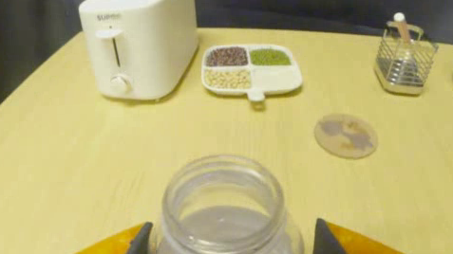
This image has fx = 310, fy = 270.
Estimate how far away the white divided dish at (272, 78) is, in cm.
48.5
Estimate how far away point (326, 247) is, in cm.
12.6
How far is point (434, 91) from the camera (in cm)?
47.6
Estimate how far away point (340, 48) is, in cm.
58.7
